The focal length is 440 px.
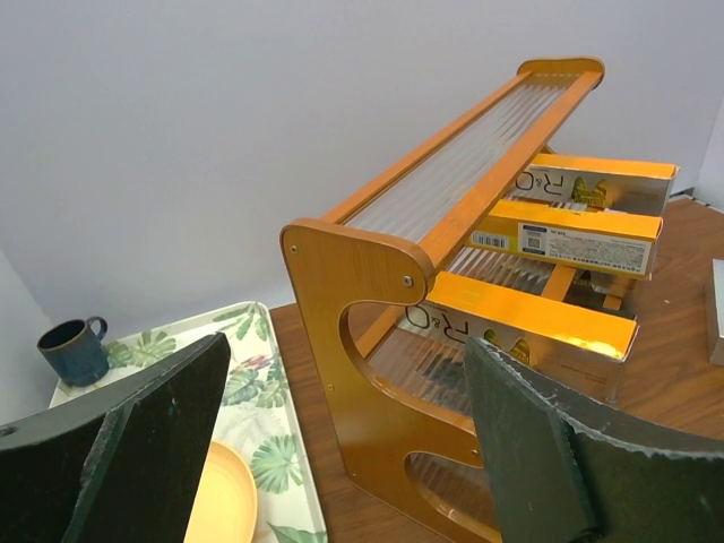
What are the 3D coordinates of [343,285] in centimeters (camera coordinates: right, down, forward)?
(-1.6, 0.7, 27.9)

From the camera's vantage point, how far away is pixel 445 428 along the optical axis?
0.30 metres

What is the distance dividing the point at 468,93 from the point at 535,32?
4.97 inches

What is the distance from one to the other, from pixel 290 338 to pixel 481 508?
353mm

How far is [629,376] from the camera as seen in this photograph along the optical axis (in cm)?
51.7

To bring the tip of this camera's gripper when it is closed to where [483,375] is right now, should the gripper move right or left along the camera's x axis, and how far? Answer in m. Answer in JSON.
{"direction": "right", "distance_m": 0.041}

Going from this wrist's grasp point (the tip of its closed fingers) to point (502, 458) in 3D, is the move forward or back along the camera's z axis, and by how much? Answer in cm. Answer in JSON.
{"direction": "back", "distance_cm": 3.8}

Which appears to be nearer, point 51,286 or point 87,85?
point 87,85

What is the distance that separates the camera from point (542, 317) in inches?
12.75

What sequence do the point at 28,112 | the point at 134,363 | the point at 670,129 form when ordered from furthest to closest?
the point at 670,129
the point at 134,363
the point at 28,112

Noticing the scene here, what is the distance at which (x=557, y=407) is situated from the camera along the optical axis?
0.09 m

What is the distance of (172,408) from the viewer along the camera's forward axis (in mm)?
103

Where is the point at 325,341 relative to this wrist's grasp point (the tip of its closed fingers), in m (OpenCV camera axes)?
(-0.024, 0.024, 0.179)

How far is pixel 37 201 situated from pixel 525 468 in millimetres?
700

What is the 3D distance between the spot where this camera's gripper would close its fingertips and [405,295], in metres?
0.11

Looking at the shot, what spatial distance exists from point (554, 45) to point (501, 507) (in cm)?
72.3

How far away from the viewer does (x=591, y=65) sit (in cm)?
54.4

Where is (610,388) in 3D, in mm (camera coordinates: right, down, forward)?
(166, 78, 301)

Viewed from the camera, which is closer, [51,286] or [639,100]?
[51,286]

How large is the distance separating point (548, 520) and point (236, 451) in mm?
439

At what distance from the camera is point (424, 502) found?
1.258ft

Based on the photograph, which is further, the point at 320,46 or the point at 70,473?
the point at 320,46

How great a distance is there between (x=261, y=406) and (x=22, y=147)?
0.44m

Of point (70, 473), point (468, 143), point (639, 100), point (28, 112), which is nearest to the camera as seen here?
point (70, 473)

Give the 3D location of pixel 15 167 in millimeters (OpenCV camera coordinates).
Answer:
(-453, -137, 558)

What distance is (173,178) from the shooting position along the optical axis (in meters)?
0.61

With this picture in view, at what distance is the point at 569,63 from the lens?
55.7 centimetres
